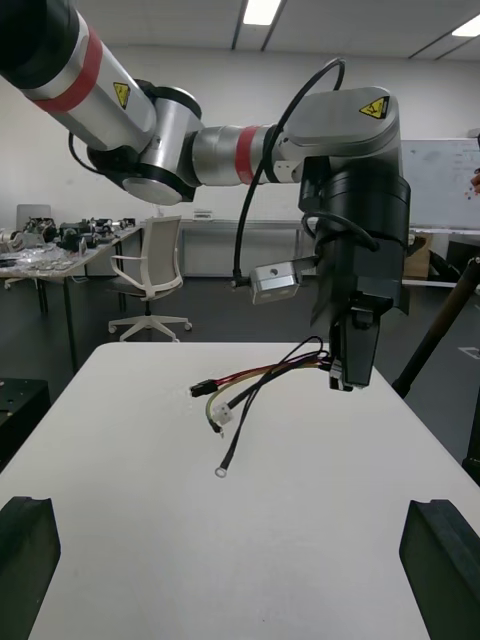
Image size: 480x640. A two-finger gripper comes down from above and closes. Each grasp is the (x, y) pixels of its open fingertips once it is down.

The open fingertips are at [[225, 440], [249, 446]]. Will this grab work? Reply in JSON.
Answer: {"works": true}

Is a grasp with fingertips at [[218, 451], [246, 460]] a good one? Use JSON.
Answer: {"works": true}

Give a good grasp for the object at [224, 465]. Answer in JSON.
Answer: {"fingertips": [[223, 454], [240, 458]]}

